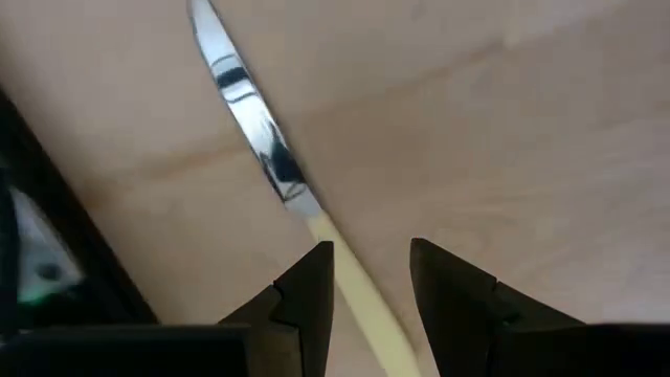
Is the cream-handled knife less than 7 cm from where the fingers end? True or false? False.
